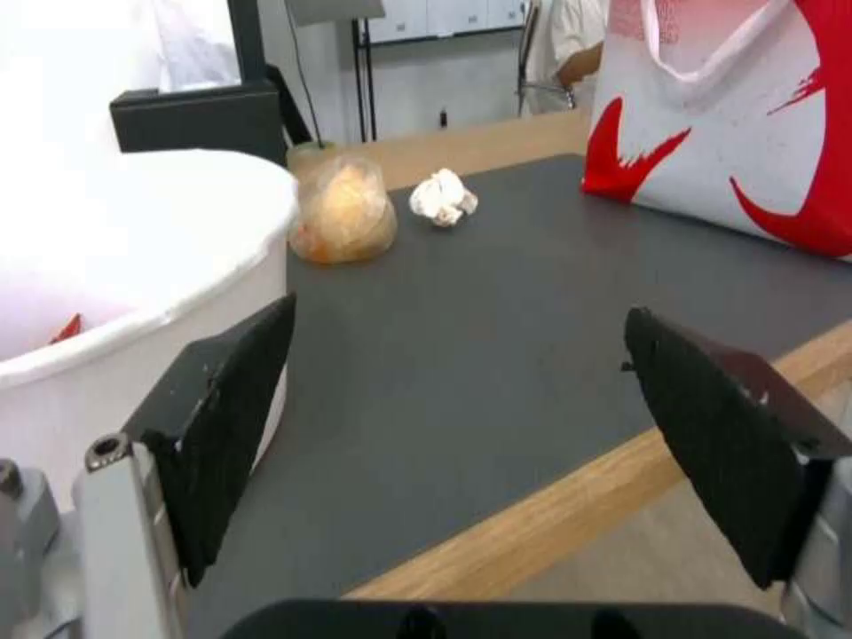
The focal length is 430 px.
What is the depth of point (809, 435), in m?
0.075
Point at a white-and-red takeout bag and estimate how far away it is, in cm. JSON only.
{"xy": [723, 114], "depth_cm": 35.1}
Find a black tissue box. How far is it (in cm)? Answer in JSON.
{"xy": [229, 118], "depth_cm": 57.6}
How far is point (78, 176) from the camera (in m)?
0.278
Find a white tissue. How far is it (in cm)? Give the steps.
Location: (439, 198)
Opposite edges: (424, 181), (458, 219)
Size in the image = √((458 - 424)² + (219 - 181)²) = 51 px
True size ≈ 5.0 cm
Depth = focal length × true size / size in the image = 430 × 5.0 / 51 = 42.2 cm
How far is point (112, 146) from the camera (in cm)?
64.1
